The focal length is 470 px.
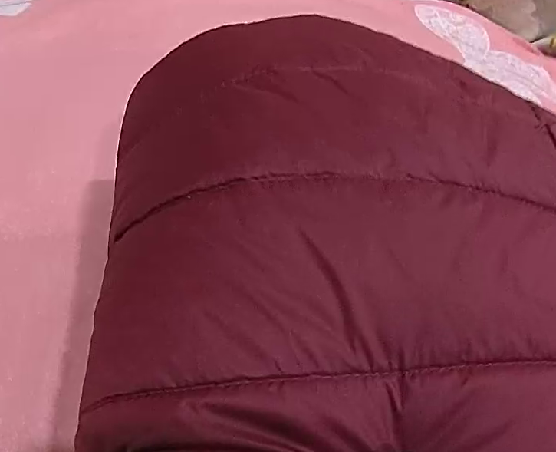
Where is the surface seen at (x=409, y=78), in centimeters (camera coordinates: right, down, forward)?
(4.9, -5.9, 17.3)

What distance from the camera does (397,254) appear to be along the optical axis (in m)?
0.126

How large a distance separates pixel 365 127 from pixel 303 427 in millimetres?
96

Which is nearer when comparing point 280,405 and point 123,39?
point 280,405

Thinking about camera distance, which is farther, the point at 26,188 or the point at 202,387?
the point at 26,188

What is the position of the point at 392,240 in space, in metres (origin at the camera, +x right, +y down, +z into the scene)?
(0.031, 0.003, 0.129)

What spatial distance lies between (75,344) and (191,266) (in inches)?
3.80

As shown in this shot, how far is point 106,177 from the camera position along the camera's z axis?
27.3 cm

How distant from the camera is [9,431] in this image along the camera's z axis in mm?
153

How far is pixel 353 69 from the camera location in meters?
0.170

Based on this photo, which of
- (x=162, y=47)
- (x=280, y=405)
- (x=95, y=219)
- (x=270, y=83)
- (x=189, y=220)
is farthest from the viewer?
(x=162, y=47)

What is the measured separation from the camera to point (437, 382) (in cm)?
11.0

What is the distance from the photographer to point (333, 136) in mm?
148

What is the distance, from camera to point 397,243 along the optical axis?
12.8 cm

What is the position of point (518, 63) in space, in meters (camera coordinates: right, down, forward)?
(0.329, -0.247, 0.582)

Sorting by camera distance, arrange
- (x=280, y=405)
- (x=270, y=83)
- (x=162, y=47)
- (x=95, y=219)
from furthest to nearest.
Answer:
1. (x=162, y=47)
2. (x=95, y=219)
3. (x=270, y=83)
4. (x=280, y=405)

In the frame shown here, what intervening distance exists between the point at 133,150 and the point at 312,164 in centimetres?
7.4

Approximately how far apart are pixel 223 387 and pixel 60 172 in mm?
222

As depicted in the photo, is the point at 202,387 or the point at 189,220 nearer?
the point at 202,387

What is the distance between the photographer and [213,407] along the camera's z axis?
0.326ft

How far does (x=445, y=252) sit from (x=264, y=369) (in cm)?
6.2

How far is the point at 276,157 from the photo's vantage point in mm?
141

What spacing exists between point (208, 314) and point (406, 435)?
0.188ft
